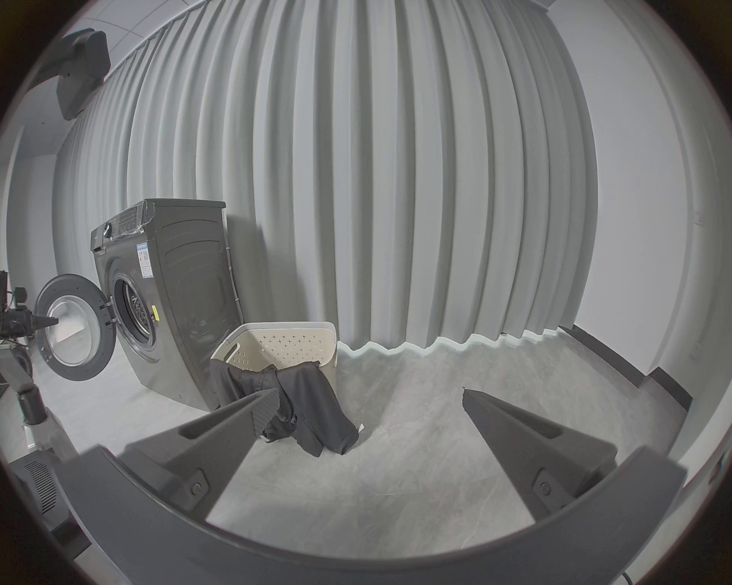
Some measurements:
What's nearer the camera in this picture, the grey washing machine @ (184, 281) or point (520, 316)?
The grey washing machine @ (184, 281)
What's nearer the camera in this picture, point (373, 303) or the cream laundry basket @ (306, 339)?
The cream laundry basket @ (306, 339)
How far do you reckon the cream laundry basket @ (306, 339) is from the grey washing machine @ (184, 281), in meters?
0.514 meters
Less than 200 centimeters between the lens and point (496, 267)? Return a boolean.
True
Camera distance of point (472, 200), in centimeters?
86.8 centimeters
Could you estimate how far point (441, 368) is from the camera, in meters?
0.975 meters
